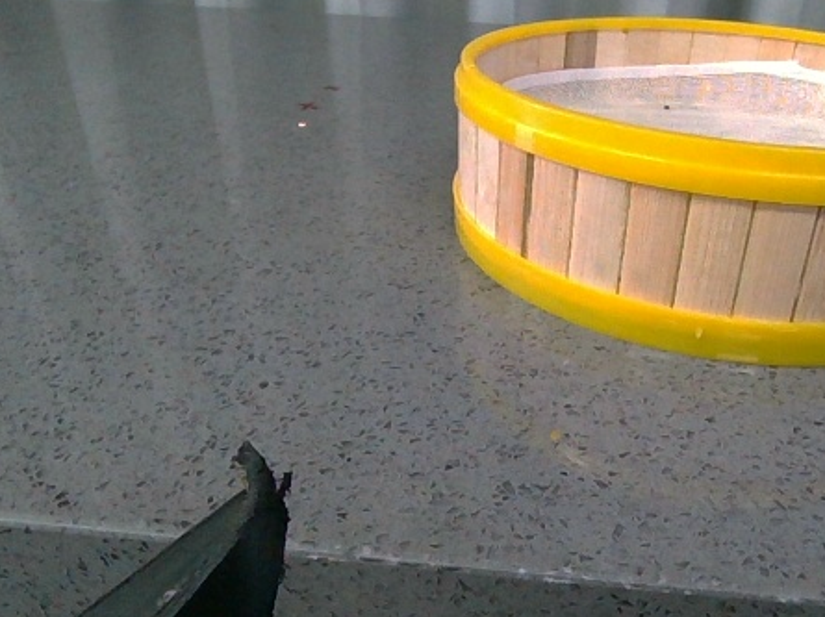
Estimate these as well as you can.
Looking down the gripper's axis, the fingertips are behind the yellow-rimmed wooden steamer basket at <703, 241> by five inches.
To be in line with the yellow-rimmed wooden steamer basket at <703, 241>, the fingertips should slide two inches to the right.
